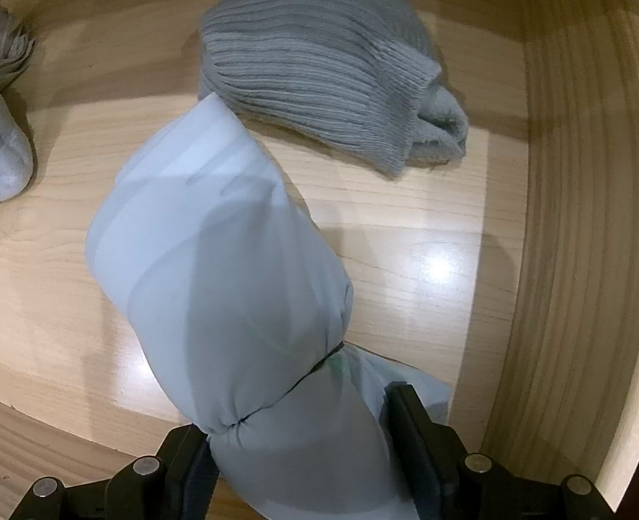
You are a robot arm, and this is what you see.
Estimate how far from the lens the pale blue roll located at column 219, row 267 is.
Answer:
0.081 metres
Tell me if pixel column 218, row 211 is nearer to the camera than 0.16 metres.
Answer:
yes
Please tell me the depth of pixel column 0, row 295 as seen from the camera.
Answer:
0.125 metres
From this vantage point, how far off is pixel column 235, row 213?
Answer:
0.084 metres
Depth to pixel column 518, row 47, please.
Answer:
0.126 metres
